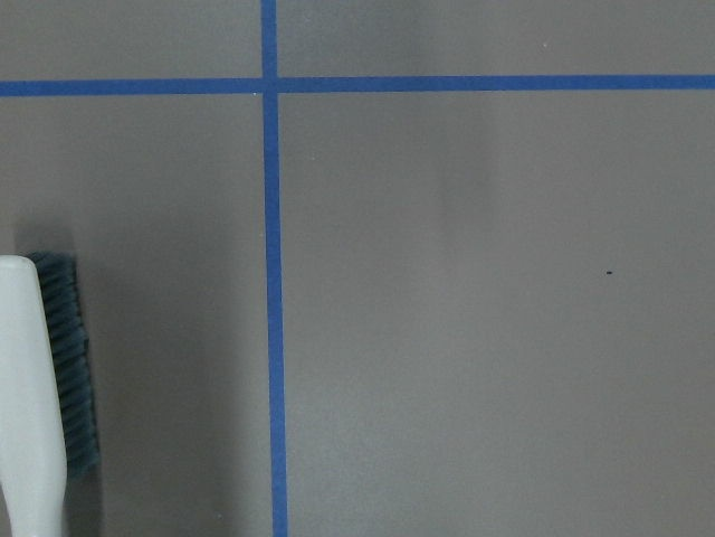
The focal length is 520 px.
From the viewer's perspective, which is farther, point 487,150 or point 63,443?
point 487,150

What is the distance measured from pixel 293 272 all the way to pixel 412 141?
11.9 centimetres

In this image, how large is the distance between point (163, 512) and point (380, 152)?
282 mm

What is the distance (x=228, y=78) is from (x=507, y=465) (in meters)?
0.32

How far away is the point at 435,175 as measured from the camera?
1.140 feet

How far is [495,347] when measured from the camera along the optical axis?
1.156 ft

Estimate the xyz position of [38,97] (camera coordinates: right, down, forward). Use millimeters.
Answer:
(-209, -110, 336)

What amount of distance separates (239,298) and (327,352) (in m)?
0.07

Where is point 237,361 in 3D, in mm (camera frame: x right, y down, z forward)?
(-81, 64, 346)

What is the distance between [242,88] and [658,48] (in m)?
0.28

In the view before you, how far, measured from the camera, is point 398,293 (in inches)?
13.73

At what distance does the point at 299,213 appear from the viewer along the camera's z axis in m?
0.34

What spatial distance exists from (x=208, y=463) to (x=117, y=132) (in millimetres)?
227

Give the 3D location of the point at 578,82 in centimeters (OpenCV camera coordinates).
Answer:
(14.8, -12.5, 34.9)

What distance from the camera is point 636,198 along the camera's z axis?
0.35m

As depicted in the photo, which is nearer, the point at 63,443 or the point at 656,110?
the point at 63,443

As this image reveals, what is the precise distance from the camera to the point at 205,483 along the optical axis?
347 mm

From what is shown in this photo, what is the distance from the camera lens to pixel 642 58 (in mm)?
351

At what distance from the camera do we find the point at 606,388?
35.6cm

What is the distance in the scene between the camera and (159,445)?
1.132 ft
